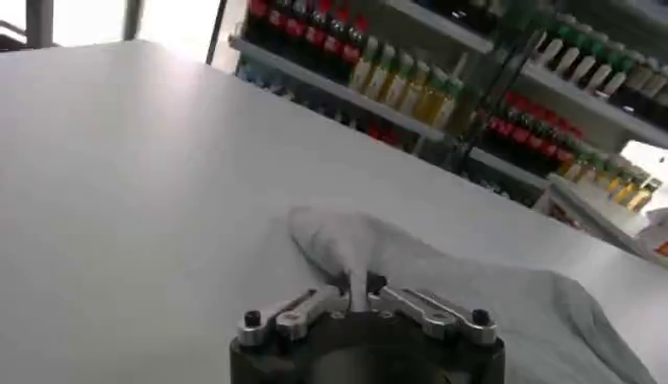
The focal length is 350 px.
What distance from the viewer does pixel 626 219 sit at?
3.555 ft

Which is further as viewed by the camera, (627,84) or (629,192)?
(629,192)

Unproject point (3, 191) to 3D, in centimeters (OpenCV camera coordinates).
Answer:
(-19.6, -0.3, 20.3)

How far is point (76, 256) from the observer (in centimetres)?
18.7

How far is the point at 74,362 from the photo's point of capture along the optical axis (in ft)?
0.478

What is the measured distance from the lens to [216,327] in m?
0.187

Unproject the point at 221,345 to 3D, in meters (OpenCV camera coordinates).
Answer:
(-0.059, 0.078, 0.179)

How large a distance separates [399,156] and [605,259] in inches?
16.54

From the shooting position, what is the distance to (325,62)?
1294 mm

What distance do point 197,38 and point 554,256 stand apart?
6.234 feet

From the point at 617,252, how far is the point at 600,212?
39.8 centimetres

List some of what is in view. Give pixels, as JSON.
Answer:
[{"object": "shirt", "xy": [502, 292]}, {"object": "grey cloth", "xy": [353, 283]}]

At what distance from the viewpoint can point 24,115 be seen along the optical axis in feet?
0.884

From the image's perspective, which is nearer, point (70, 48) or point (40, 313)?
point (40, 313)

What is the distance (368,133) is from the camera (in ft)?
4.621

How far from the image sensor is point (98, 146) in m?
0.275

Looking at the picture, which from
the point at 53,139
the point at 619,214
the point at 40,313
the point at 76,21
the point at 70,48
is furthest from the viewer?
the point at 76,21

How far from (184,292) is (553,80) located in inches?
58.76
